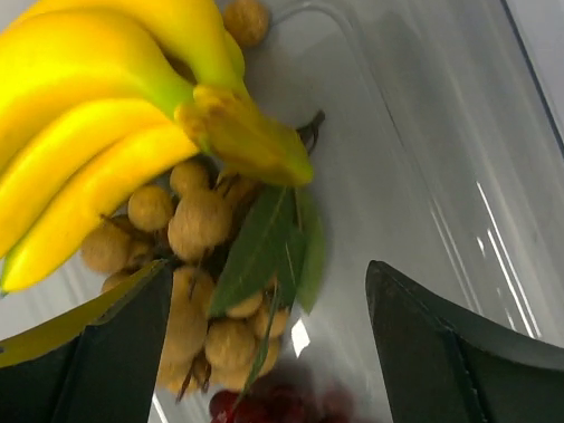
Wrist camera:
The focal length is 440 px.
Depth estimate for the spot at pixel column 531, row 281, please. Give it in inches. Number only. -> 8.3
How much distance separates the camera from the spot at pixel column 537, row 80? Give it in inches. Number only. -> 7.8
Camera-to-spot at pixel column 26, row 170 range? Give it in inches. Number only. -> 7.8
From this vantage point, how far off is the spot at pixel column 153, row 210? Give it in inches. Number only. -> 8.8
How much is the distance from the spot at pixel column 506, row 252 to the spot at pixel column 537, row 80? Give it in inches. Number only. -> 3.2
